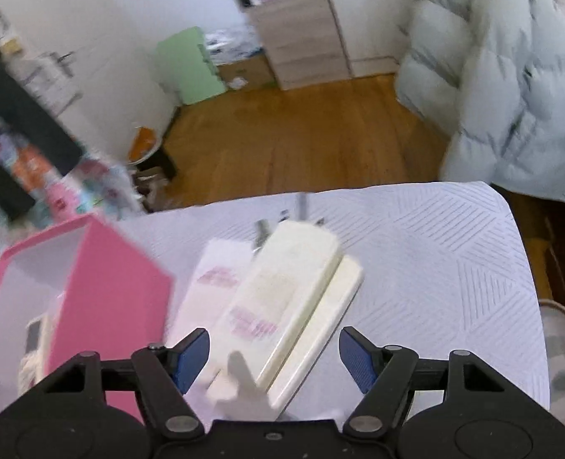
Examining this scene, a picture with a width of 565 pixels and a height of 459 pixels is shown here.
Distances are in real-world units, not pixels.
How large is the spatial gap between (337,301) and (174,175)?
5.333ft

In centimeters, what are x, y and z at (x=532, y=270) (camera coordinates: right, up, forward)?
(80.4, -10.4, 75.5)

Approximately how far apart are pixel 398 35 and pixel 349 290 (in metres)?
1.743

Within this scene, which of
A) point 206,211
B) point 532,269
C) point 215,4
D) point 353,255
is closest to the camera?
point 353,255

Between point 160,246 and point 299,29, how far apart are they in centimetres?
164.7

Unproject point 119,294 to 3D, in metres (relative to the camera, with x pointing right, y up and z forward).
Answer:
(-0.122, -0.046, 0.206)

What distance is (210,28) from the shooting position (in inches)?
68.10

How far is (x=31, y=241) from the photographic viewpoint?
228 mm

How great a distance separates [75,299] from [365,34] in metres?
1.805

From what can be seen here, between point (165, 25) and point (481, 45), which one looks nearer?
point (481, 45)

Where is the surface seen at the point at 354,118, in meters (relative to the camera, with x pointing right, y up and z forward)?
(0.358, 0.563, 1.469)

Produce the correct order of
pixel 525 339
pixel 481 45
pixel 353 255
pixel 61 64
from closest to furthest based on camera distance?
pixel 525 339
pixel 353 255
pixel 481 45
pixel 61 64

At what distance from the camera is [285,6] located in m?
1.367

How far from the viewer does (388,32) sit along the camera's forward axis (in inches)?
54.92

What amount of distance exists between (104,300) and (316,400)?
0.530ft

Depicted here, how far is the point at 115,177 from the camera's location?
1.107 metres

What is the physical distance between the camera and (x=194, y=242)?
294mm

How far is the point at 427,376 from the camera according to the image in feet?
0.258

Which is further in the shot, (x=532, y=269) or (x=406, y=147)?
(x=406, y=147)

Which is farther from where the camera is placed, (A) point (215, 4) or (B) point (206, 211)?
(A) point (215, 4)

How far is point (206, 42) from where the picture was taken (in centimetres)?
170.6

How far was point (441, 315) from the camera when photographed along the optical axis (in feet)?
0.603

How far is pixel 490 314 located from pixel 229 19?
2.130 m
